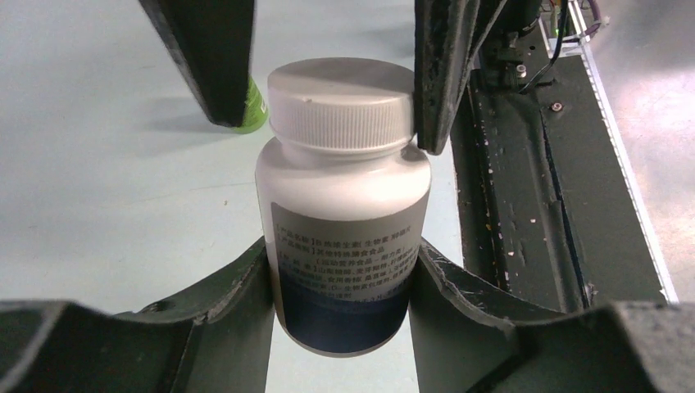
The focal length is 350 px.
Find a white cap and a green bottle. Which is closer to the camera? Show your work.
White cap: pixel (338, 97), depth ≈ 7.6 cm
Green bottle: pixel (256, 110), depth ≈ 38.8 cm
Compare the depths: 7.6 < 38.8
Answer: white cap
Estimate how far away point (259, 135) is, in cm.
40.3
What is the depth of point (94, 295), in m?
0.349
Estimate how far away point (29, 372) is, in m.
0.035
